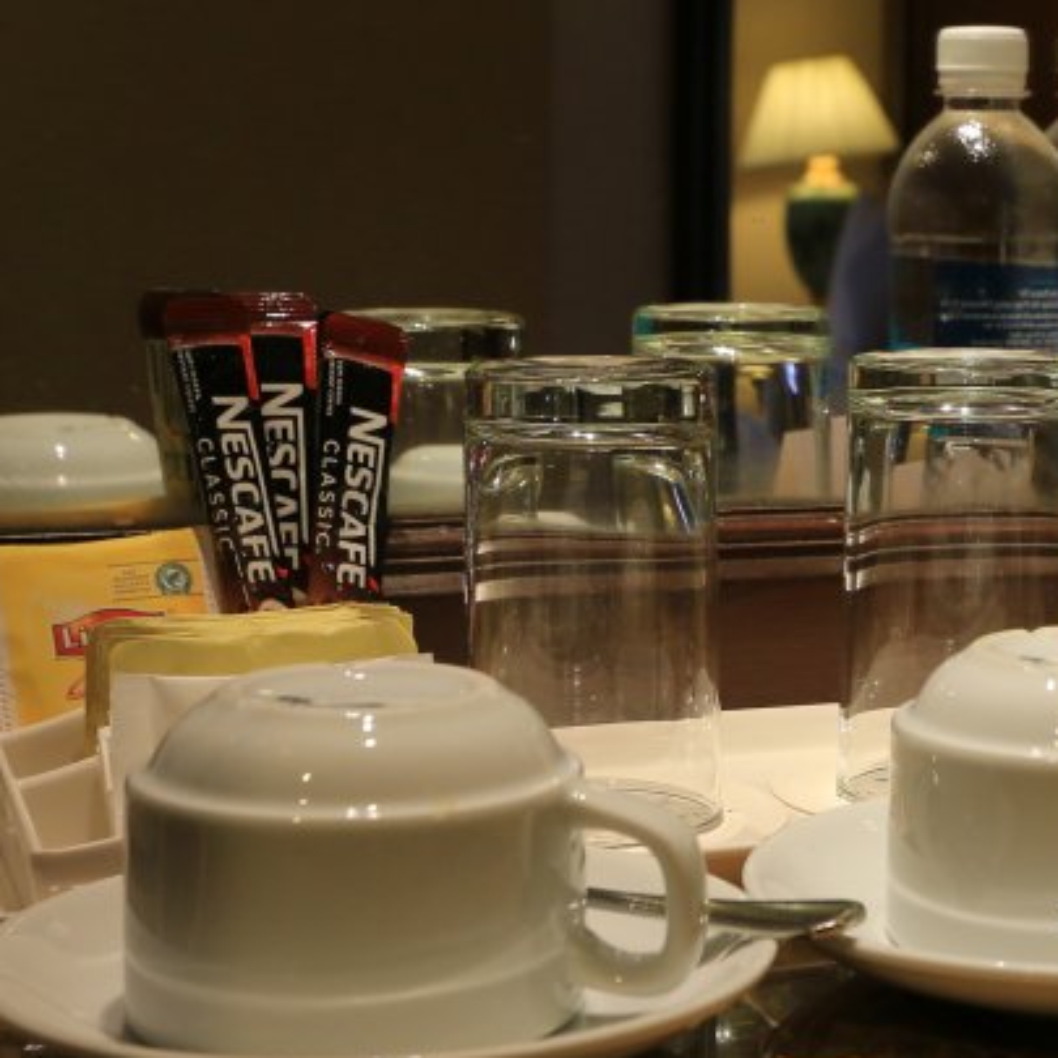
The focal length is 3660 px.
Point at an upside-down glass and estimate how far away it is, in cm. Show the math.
Position in the image: (602, 560)
Opposite edges: (560, 356), (693, 824)
Apparent span = √((693 - 560)² + (824 - 356)²) = 487 px
Actual span ≈ 11.9 cm
Depth = focal length · actual span / apparent span = 3660 · 11.9 / 487 = 89.4 cm
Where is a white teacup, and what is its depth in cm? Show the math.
Position in the image: (377, 873)
Opposite edges: (124, 868), (701, 873)
Apparent span = √((701 - 124)² + (873 - 868)²) = 577 px
Actual span ≈ 10.7 cm
Depth = focal length · actual span / apparent span = 3660 · 10.7 / 577 = 67.9 cm
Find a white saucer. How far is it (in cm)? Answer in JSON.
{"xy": [90, 1012], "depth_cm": 70.7}
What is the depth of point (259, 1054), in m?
0.68
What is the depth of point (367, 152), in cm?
99.5
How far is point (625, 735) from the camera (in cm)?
90.2
